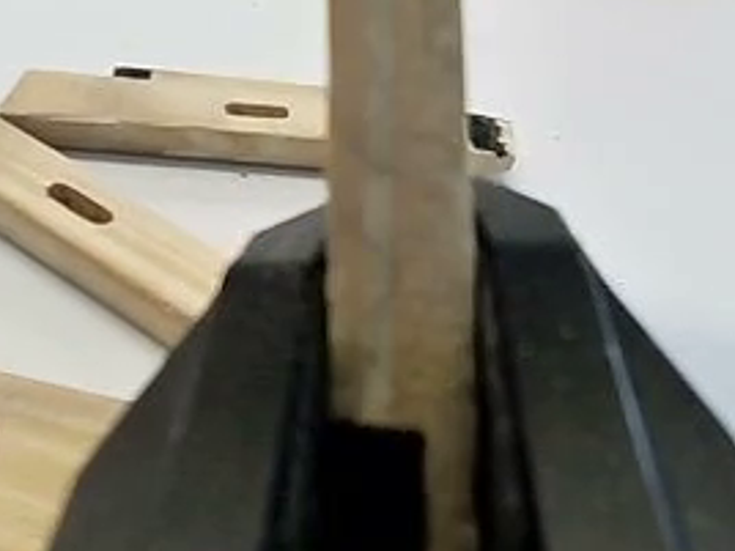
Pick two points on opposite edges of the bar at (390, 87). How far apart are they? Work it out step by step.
Physical size: about 1.2 cm
Opposite edges: (328, 88), (465, 86)
Size in pixels = sqrt((465 - 328)^2 + (88 - 86)^2) = 137 px
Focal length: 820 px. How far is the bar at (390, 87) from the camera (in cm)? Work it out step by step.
Distance from the camera = focal length * physical size / size in pixels = 820 * 1.2 / 137 = 7.2 cm
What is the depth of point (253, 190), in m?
0.353
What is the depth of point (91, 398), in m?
0.241
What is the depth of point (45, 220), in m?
0.293
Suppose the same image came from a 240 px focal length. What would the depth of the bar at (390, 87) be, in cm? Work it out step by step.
Distance from the camera = focal length * physical size / size in pixels = 240 * 1.2 / 137 = 2.1 cm
